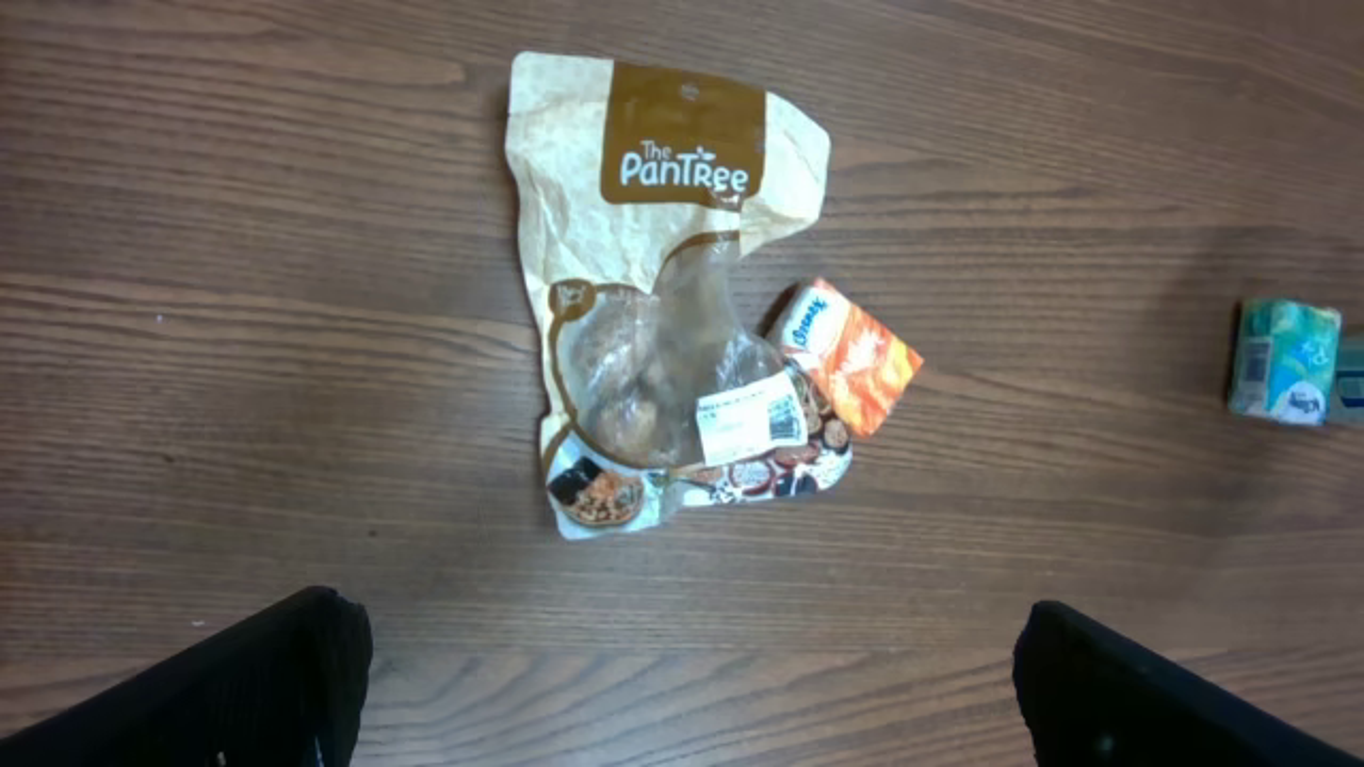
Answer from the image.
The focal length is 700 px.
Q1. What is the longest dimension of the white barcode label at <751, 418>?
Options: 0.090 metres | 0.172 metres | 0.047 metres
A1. 0.047 metres

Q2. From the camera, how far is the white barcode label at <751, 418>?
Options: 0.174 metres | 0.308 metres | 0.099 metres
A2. 0.308 metres

